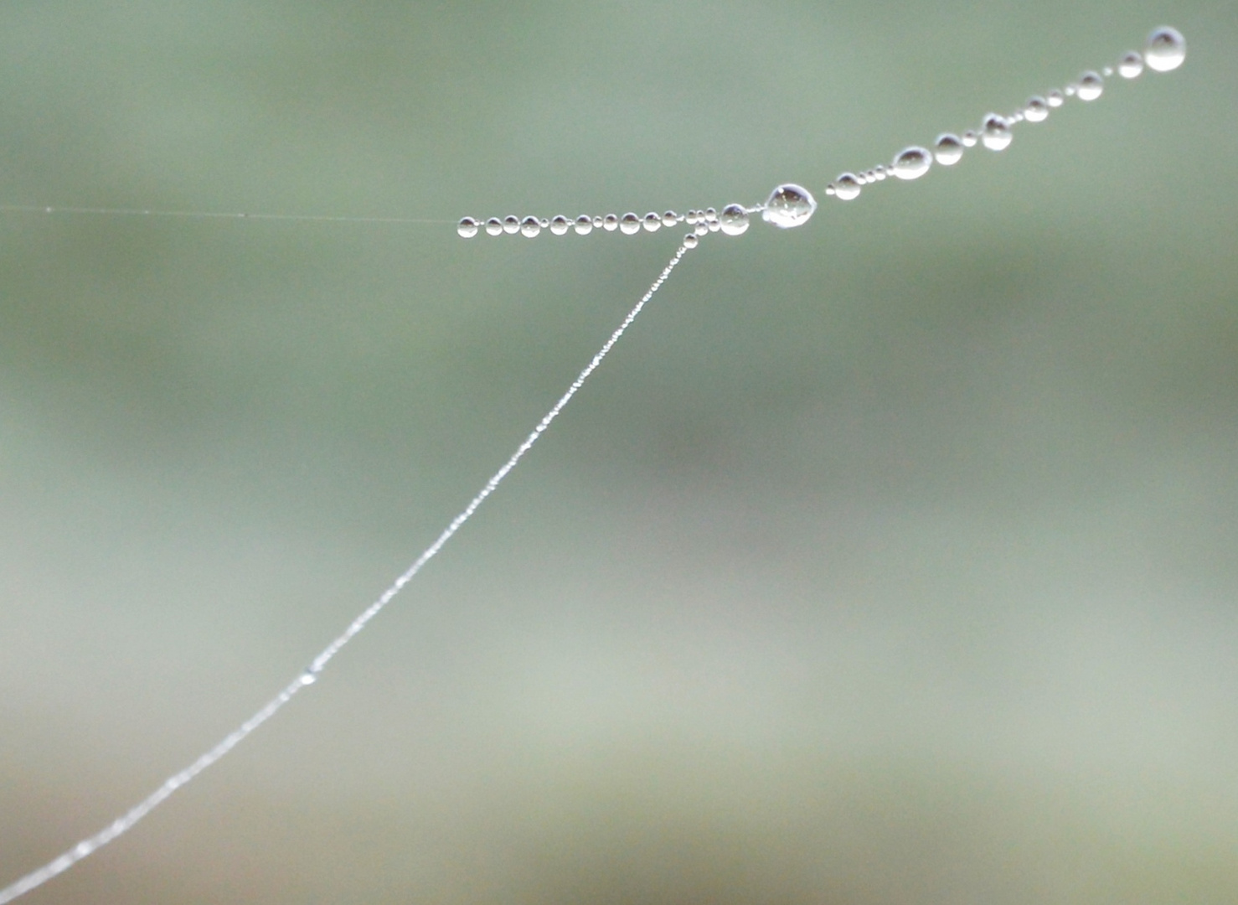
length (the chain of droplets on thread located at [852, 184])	1 inch
